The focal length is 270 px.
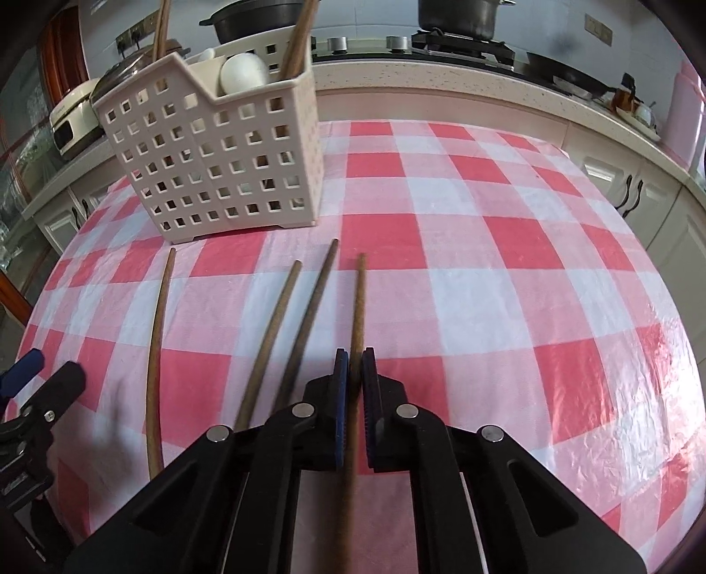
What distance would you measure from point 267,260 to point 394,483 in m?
0.15

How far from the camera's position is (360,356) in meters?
0.13

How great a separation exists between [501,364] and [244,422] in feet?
0.44

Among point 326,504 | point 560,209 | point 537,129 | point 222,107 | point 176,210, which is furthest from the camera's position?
point 537,129

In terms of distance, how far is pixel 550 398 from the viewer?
109 mm

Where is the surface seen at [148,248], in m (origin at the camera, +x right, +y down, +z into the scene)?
(-0.196, -0.041, 0.203)

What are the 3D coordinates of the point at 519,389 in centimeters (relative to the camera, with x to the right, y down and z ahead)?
(8.4, 5.0, 11.5)

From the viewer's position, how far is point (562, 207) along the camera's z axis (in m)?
0.21

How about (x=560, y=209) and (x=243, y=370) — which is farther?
(x=560, y=209)

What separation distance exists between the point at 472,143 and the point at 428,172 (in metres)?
0.12

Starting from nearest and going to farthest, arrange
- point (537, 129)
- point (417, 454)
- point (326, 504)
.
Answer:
point (417, 454) < point (326, 504) < point (537, 129)

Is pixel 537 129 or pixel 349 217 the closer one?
pixel 349 217

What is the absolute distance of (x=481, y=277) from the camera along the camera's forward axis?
0.16 m

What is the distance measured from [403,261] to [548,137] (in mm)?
428

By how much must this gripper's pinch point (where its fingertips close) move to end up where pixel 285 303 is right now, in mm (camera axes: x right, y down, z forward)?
(-41, -30, 25)

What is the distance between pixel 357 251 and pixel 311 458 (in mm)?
136

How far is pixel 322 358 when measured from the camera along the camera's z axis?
0.14m

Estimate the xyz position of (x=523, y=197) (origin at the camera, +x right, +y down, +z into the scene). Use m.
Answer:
(0.163, -0.091, 0.215)

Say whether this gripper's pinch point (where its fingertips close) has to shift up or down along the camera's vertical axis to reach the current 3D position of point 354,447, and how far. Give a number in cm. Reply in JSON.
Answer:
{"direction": "down", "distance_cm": 3.3}

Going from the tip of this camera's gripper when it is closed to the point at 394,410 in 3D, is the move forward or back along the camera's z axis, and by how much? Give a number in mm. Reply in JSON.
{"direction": "back", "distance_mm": 50}

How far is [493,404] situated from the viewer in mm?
113

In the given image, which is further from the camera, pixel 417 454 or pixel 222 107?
pixel 222 107

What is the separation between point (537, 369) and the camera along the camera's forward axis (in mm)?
120

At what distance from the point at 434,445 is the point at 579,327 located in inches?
5.63

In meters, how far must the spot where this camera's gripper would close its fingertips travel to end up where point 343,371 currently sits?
0.03

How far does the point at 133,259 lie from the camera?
197 mm

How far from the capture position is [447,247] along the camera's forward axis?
17.6cm
